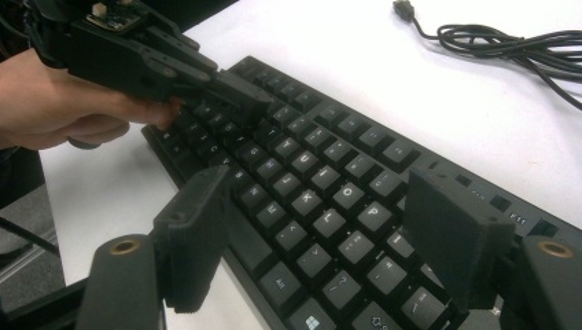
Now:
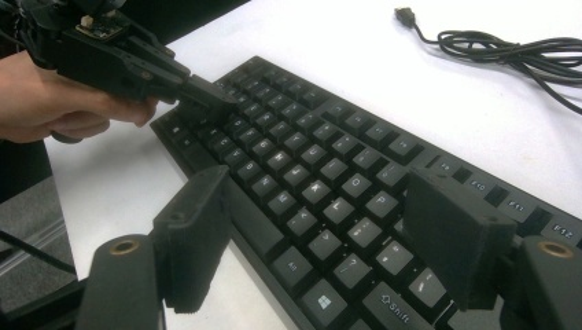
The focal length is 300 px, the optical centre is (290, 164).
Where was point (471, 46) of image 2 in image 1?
[473, 40]
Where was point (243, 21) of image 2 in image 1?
[238, 18]
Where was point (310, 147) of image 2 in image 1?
[301, 154]
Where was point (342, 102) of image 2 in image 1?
[336, 104]
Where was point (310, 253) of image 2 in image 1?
[299, 270]
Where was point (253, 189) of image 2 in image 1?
[242, 199]
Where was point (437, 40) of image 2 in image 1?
[436, 35]
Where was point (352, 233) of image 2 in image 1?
[342, 247]
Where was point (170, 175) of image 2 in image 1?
[163, 185]
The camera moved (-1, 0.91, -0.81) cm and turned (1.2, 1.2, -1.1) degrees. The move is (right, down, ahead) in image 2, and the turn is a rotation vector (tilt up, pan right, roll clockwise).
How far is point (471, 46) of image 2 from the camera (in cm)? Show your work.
Same point in image 1: (473, 40)
Lens distortion: small
Corrected for the turn = (473, 40) rotated by (-1.2, -1.2, 1.1) degrees = (465, 52)
Parallax in x = 465 − 471 = -6 px, too small to triangulate
Depth ≈ 26.3 cm
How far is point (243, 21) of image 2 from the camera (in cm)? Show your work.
Same point in image 1: (238, 18)
Lens distortion: small
Corrected for the turn = (238, 18) rotated by (-1.2, -1.2, 1.1) degrees = (235, 24)
Parallax in x = 235 − 243 = -8 px, too small to triangulate
Depth ≈ 42.7 cm
